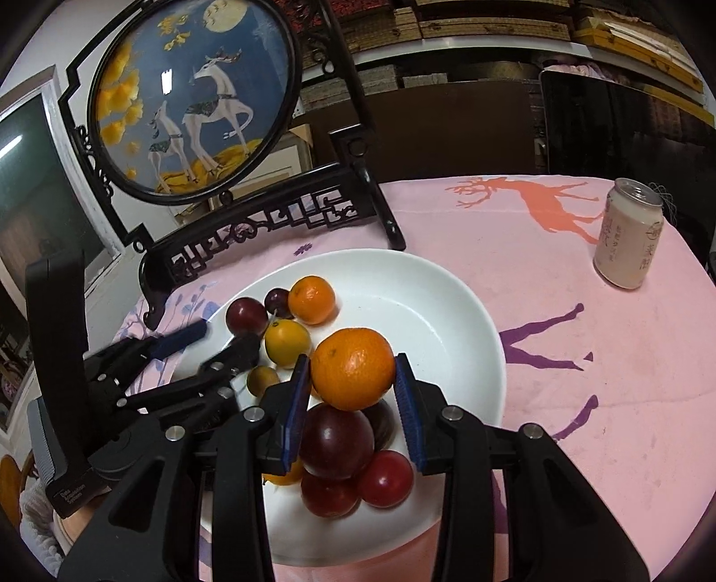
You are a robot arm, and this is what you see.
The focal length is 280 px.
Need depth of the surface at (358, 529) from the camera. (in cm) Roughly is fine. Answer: 10 cm
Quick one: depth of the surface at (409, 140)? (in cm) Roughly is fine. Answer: 86 cm
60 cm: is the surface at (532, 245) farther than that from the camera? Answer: no
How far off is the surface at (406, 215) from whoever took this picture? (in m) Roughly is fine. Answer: 0.35 m
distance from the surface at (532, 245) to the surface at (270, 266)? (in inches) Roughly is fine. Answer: 12 in
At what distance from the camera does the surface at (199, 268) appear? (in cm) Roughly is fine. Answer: 37 cm
